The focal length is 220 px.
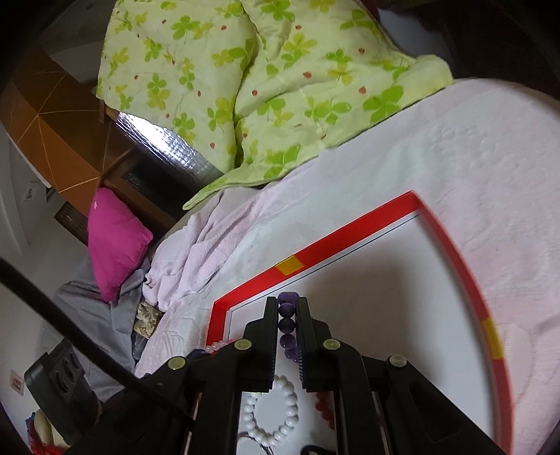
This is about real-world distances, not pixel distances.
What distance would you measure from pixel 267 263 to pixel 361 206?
147 mm

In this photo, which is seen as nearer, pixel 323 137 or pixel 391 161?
pixel 391 161

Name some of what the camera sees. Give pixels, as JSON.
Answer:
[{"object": "purple bracelet", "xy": [288, 315]}, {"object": "white bracelet", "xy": [273, 410]}]

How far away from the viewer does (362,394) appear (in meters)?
0.05

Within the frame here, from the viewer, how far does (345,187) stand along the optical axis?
10.68 inches

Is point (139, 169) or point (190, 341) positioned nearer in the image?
point (190, 341)

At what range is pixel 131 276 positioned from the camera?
647 millimetres

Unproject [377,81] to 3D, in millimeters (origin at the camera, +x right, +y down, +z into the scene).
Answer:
(210, -373, 344)

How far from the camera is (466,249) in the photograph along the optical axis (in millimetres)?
122

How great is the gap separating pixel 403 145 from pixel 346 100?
25.3cm

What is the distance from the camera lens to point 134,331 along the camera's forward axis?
53.1cm

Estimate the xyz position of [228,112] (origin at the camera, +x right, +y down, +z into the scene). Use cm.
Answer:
(-16.5, -40.2, 53.6)

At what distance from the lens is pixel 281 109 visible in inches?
18.97

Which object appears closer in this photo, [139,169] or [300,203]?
[300,203]

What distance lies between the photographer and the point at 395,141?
0.833 ft

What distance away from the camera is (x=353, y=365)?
0.07m

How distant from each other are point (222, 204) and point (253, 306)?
285 mm

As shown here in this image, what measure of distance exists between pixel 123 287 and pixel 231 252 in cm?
55.0
